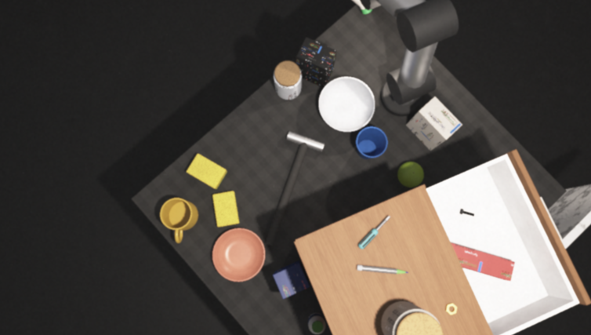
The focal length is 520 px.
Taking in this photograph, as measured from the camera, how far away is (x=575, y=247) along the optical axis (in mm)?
2394

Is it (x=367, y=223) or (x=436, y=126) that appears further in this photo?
(x=436, y=126)

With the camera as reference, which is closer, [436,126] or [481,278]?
[481,278]

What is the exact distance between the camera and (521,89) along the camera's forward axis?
2.506 meters

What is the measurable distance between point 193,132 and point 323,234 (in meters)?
1.563

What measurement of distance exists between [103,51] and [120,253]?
0.983 m

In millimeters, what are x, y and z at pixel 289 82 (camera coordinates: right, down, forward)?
(-16, -234, 1422)

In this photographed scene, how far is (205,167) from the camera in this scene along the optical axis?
1491mm

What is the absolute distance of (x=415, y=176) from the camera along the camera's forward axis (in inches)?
57.27

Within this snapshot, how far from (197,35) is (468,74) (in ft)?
4.436

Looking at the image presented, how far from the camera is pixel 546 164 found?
245.1 centimetres

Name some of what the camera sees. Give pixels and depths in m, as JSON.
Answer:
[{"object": "box", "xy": [316, 62], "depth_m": 1.401}, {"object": "mug", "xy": [179, 216], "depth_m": 1.504}, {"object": "sponge", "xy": [226, 209], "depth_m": 1.483}]

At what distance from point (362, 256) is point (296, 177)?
1.662 feet

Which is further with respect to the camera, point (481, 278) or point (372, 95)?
point (372, 95)

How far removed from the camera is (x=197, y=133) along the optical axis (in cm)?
247.8

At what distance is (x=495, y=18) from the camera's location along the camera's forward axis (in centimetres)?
255.9

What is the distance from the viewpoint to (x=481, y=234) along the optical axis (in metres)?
1.191

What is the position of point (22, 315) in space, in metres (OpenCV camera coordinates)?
(-1.228, 0.666, 2.361)
